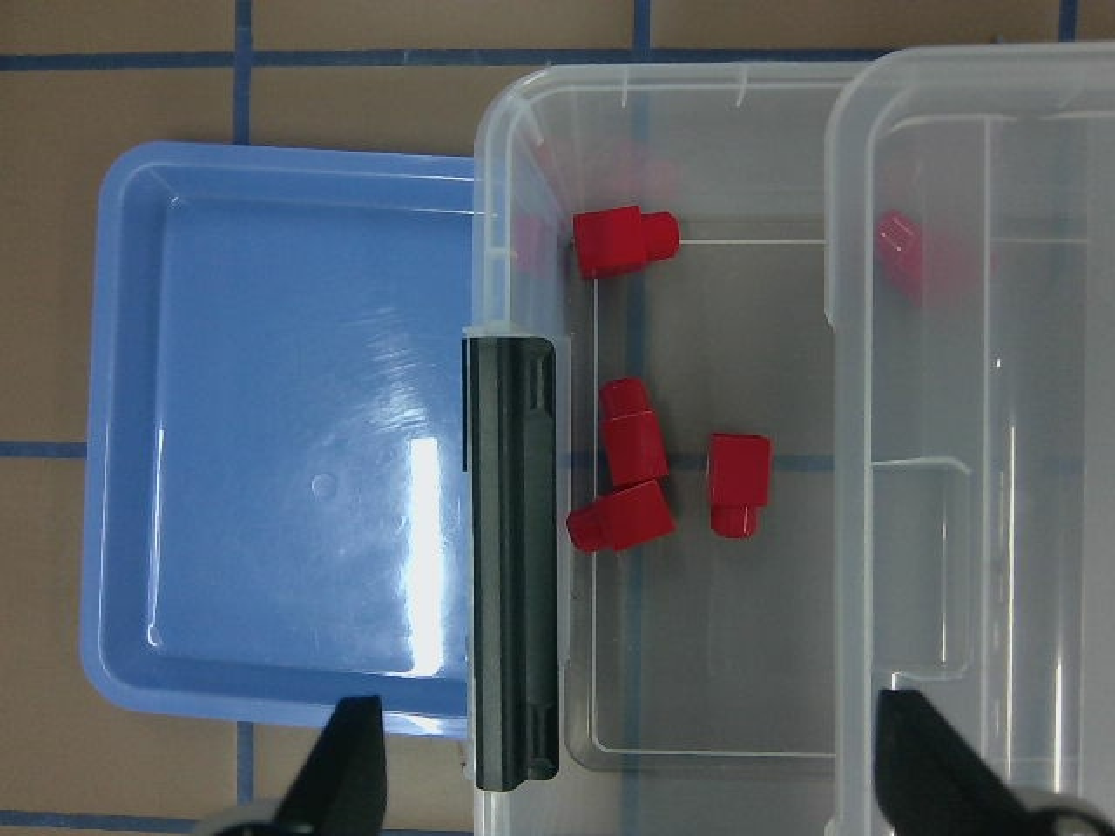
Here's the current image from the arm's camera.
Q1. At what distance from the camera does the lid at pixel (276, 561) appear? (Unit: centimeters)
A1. I'd estimate 49.3 cm.

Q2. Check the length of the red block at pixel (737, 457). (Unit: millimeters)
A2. It comes to about 56 mm.

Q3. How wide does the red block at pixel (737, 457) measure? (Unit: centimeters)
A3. Something like 3.2 cm.

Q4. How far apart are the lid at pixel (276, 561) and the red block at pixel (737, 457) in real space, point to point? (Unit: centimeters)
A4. ~28.3 cm

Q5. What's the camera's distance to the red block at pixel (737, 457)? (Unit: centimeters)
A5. The camera is 44.1 cm from the red block at pixel (737, 457).

